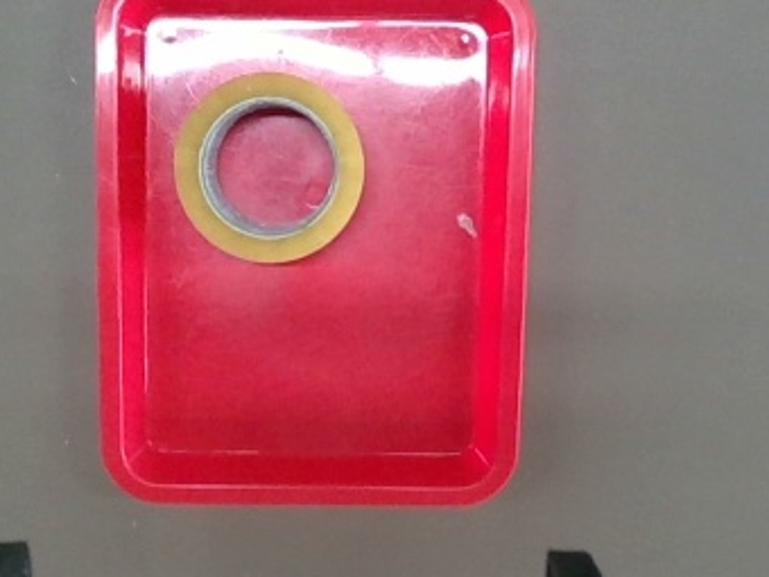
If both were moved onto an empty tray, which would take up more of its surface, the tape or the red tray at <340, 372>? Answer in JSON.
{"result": "the red tray"}

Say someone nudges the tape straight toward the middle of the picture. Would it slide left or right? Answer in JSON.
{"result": "right"}

